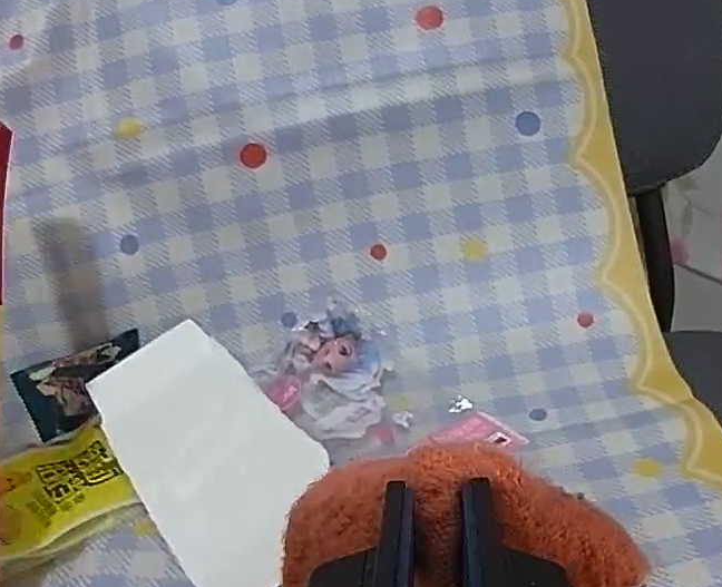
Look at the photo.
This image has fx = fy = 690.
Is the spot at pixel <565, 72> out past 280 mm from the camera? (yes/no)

Yes

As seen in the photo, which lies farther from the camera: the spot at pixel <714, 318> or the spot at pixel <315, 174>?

spot at pixel <714, 318>

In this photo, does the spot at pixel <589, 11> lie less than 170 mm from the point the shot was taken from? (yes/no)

No

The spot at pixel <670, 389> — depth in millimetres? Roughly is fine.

334

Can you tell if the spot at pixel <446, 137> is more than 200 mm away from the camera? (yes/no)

Yes

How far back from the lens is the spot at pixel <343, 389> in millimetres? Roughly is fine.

355

